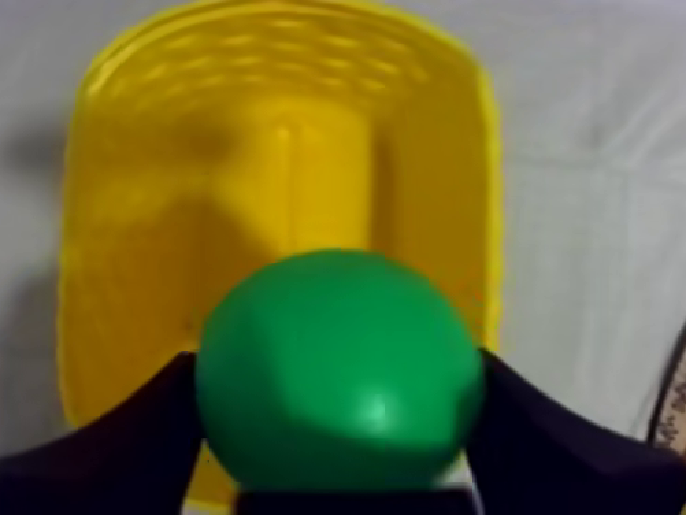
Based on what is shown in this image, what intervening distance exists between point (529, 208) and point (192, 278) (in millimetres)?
223

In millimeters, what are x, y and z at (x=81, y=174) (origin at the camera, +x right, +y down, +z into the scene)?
(-121, -39, 223)

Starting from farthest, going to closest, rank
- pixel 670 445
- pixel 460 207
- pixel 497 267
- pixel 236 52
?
pixel 670 445 → pixel 236 52 → pixel 460 207 → pixel 497 267

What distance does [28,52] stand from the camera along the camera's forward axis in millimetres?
332

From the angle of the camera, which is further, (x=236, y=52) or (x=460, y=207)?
(x=236, y=52)

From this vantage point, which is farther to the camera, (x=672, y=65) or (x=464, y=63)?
(x=672, y=65)

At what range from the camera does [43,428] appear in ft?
1.032

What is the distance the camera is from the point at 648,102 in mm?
346

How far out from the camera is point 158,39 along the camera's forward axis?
233 millimetres

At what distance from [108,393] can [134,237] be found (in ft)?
0.294

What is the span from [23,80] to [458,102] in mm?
313

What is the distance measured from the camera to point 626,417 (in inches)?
13.01

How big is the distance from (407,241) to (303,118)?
0.338 ft

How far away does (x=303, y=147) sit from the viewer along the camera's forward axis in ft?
1.086

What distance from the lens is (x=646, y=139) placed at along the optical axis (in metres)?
0.344

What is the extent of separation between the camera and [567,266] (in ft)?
1.102

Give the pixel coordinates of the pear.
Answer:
[338, 373]

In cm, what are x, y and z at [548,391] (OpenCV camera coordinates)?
(13.9, 8.9, 33.0)

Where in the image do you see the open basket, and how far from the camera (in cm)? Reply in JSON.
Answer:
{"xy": [147, 233], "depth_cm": 28.9}
